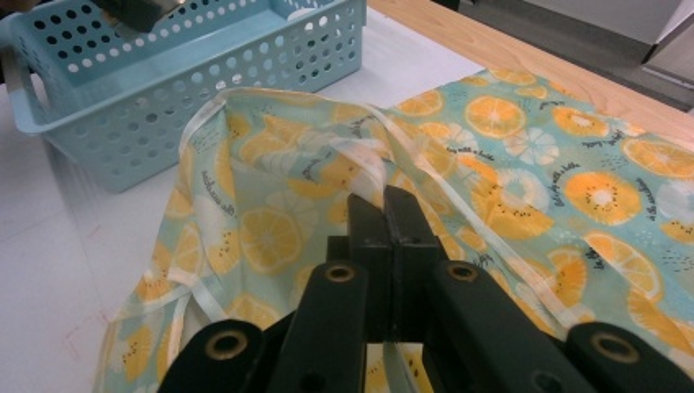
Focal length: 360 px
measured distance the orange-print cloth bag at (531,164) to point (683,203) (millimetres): 99
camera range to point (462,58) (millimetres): 382
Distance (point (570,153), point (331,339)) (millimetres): 297
